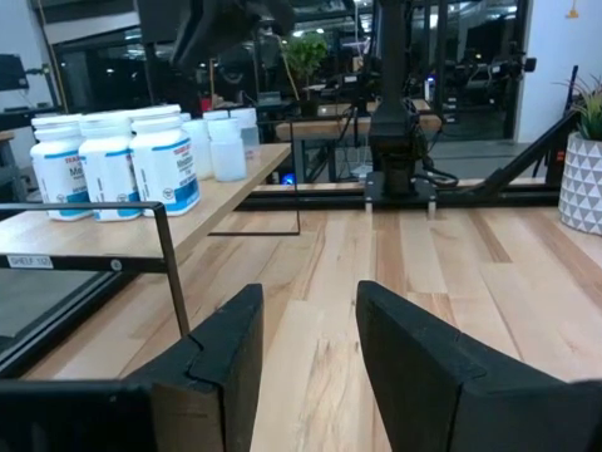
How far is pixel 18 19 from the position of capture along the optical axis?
3700 mm

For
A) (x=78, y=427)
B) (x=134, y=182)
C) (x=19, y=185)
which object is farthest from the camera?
(x=19, y=185)

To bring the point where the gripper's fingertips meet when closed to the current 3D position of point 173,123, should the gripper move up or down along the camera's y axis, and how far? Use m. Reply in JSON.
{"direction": "up", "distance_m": 0.099}

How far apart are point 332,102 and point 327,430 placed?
209.9 centimetres

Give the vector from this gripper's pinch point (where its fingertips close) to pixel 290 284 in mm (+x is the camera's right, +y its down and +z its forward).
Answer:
(-16, 52, 395)

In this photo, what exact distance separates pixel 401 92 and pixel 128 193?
0.512 metres

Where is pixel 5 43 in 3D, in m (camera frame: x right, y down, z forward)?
(-2.813, -1.740, 3.651)

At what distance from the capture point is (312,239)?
637 millimetres

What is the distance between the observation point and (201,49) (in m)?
0.397

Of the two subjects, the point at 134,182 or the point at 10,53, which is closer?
the point at 134,182

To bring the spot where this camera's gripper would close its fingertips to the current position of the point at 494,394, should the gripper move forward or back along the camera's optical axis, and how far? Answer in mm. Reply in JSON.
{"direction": "back", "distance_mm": 58}

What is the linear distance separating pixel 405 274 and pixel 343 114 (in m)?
1.753

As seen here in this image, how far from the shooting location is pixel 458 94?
7.473 ft

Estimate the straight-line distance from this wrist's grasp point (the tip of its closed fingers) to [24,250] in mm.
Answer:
242

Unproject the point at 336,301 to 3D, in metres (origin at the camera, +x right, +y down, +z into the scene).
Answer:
(0.039, 0.085, 0.460)

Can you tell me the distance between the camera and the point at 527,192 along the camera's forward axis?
2.379 feet

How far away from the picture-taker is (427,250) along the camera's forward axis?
571 millimetres

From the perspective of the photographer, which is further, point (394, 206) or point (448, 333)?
point (394, 206)

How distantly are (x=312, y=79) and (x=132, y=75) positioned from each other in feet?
8.642

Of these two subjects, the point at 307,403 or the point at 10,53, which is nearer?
the point at 307,403

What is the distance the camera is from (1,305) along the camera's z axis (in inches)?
87.06

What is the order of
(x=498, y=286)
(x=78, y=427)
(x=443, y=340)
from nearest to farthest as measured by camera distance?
(x=78, y=427) → (x=443, y=340) → (x=498, y=286)

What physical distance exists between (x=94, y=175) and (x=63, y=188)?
0.122 feet

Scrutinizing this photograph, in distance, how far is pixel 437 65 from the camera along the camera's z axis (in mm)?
2468

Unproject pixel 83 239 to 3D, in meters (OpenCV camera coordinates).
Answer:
(-0.154, 0.009, 0.276)

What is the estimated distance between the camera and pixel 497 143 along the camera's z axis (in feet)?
16.198

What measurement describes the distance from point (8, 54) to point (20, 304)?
266.2cm
